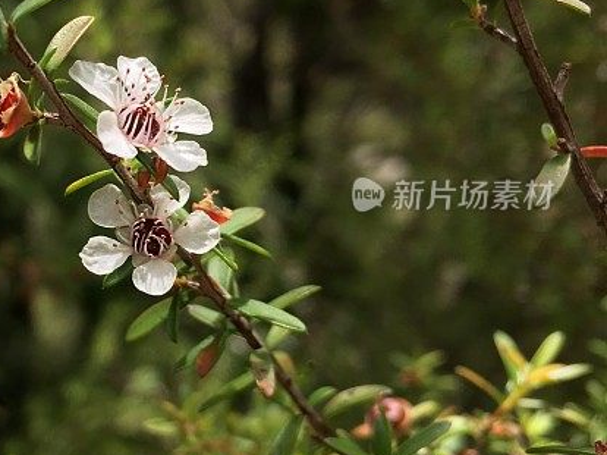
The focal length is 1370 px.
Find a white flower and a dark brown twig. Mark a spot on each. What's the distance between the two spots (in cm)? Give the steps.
White flower: at (142, 113), depth ≈ 11.5 cm
Dark brown twig: at (282, 375), depth ≈ 13.1 cm
Offset in the image plane ≈ 2.7 cm
Depth offset = 13.1 − 11.5 = 1.6 cm
Distance = √(offset in the image plane² + depth offset²) = √(2.7² + 1.6²) = 3.1 cm
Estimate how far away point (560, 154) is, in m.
0.122
